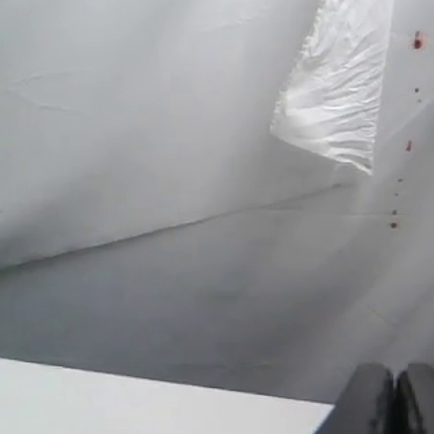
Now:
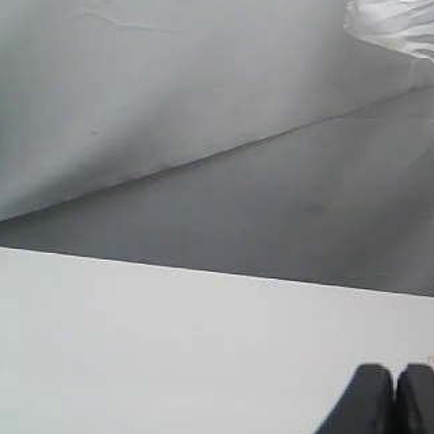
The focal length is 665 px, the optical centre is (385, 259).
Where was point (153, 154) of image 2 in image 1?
[60, 235]
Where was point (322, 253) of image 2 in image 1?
[234, 340]
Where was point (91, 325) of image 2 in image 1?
out of view
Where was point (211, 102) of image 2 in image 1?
[127, 186]
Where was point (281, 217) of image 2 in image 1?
[194, 303]
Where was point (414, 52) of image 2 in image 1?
[337, 156]
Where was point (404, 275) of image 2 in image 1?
[317, 365]
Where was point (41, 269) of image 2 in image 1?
out of view
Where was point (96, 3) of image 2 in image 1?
[12, 82]
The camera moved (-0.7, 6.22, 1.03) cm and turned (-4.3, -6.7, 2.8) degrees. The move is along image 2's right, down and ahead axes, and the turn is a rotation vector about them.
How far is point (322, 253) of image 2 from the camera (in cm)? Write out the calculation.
Match in image 1: (234, 340)
Lens distortion: small
With the camera's turn undone = (234, 340) rotated by (4.3, 6.7, -2.8) degrees = (318, 294)
Disparity in y = 294 - 253 = 41 px
Pixels from centre = 294 - 259 = 35 px
Depth = (focal length * move down - pixels from centre * move ahead) / disparity = (665 * 6.22 - 35 * 1.03) / 41 = (4136.3 - 36.05) / 41 = 4100.25 / 41 = 100.0 cm
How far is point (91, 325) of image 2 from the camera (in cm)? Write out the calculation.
Match in image 1: out of view, so can't triangulate
Depth ~ 57.9 cm
